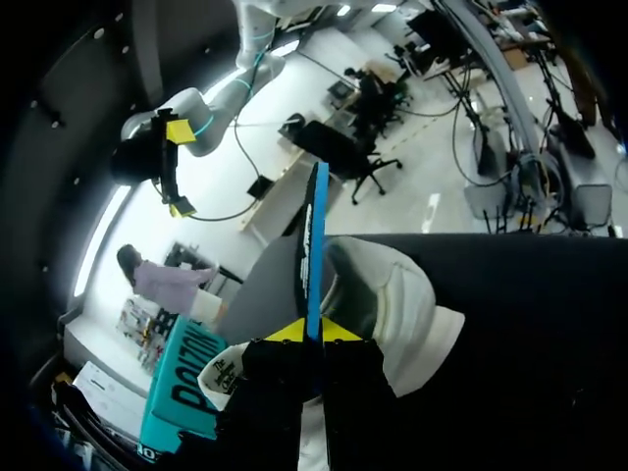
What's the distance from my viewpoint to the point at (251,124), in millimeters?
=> 2543 millimeters
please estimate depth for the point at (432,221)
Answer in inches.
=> 46.2 inches
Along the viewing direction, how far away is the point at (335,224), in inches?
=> 88.5 inches
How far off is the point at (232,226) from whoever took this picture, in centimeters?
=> 266.9 centimeters
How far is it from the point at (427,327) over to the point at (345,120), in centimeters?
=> 369.4 centimeters
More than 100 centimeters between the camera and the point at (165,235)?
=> yes
